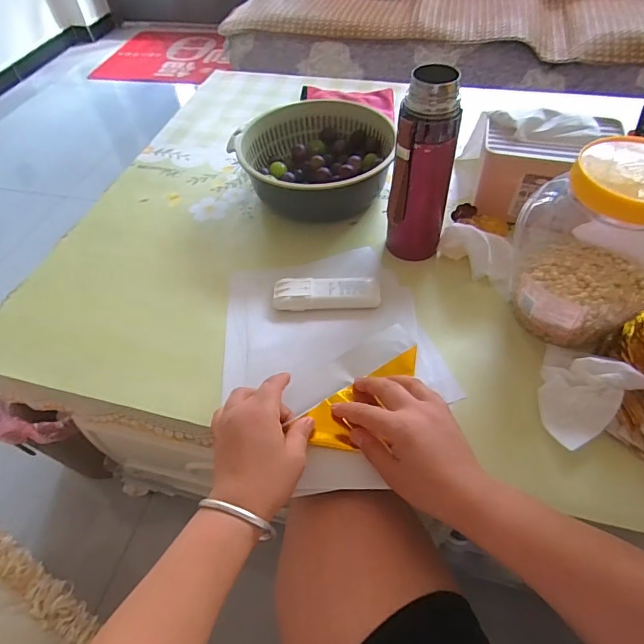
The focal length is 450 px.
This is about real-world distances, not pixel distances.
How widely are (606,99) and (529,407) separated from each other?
0.425 meters

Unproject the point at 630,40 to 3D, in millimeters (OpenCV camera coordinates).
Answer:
(754, -689, 1095)

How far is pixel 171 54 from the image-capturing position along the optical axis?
2368 millimetres

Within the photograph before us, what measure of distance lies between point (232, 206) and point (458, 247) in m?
0.331

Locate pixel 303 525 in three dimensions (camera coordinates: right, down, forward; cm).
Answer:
(-1.8, 19.5, 43.0)

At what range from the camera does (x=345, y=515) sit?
1.341 feet

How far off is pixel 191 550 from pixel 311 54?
1348mm

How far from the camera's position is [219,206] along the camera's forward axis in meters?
0.672

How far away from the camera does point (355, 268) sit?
58.2 cm

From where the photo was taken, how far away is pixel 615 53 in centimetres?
111.3

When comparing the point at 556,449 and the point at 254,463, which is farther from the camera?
the point at 556,449

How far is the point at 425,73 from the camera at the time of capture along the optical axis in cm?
43.4

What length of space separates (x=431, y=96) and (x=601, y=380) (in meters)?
0.315

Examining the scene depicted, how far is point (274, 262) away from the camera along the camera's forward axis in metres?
0.597

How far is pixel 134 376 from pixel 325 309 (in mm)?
230

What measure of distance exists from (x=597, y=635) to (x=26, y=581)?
1.898 feet

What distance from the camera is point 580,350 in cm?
48.2

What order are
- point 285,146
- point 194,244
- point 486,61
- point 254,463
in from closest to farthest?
point 254,463 < point 194,244 < point 285,146 < point 486,61

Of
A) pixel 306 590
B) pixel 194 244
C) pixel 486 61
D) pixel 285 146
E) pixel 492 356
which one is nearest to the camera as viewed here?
pixel 306 590

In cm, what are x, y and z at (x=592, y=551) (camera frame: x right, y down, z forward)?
(18.9, 16.1, 31.4)

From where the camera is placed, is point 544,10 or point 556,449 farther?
point 544,10

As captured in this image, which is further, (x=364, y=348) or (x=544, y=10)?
(x=544, y=10)

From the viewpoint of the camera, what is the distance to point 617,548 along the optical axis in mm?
314
